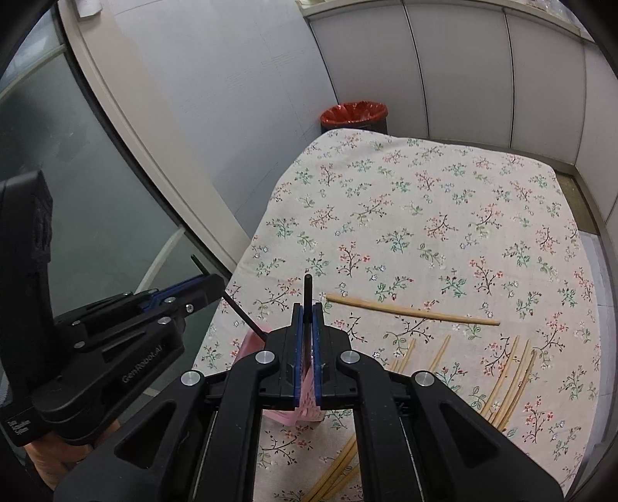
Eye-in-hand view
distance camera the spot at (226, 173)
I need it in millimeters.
517 mm
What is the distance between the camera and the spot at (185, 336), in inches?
13.8 in
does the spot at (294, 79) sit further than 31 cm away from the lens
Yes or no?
yes
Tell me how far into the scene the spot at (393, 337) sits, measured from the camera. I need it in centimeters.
25.5 cm
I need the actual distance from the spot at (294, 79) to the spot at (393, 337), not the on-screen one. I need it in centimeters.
79.9 cm
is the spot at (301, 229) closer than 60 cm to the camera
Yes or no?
yes
